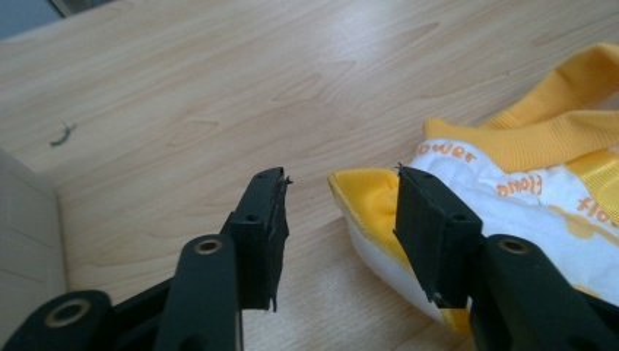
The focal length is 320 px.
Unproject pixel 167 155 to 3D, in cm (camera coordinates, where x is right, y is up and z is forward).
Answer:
(-8.5, 1.2, 18.7)

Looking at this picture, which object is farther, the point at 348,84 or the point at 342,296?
the point at 348,84

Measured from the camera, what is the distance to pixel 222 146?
0.612ft

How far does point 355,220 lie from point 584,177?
0.112 meters

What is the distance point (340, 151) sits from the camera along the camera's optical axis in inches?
6.97

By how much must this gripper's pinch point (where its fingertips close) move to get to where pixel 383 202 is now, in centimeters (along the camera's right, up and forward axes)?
(1.7, -0.2, 0.2)

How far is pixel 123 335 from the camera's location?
6.3 centimetres

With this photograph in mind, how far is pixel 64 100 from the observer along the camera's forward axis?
22.1 cm

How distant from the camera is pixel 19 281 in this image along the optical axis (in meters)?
0.121

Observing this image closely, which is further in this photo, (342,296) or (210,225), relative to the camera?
(210,225)

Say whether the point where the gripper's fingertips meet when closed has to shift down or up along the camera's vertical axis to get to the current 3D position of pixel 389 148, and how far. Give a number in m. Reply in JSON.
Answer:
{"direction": "up", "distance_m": 0.023}

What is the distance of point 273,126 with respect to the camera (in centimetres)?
19.1

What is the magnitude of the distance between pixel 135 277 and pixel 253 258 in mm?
105

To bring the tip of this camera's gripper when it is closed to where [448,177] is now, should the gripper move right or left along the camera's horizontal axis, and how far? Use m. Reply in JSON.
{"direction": "right", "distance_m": 0.039}

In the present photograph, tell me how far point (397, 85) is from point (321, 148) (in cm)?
6.7

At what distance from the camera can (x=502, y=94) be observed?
0.188 meters

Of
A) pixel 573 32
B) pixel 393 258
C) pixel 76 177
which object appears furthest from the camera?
pixel 573 32

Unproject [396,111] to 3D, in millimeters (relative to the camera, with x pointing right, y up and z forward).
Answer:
(51, 38, 188)

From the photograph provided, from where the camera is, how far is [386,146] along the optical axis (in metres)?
0.176

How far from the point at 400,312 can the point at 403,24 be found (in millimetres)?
197

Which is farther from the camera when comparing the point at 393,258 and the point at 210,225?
the point at 210,225

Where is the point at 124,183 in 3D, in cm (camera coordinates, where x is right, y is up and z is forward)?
(-10.6, -0.4, 18.0)

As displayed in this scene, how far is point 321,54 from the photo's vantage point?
22.0 centimetres

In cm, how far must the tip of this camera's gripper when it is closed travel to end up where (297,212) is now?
5.1

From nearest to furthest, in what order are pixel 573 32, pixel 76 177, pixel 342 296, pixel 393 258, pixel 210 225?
pixel 393 258 < pixel 342 296 < pixel 210 225 < pixel 76 177 < pixel 573 32

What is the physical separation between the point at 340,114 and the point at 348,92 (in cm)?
1.9

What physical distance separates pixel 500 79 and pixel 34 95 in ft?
1.043
